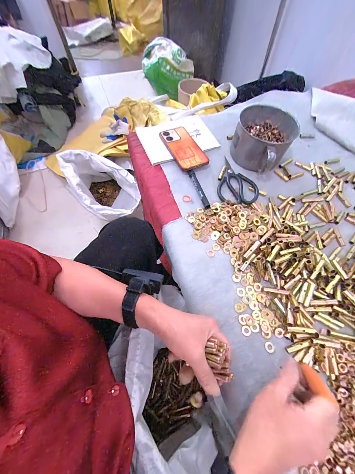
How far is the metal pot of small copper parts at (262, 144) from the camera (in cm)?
48.2
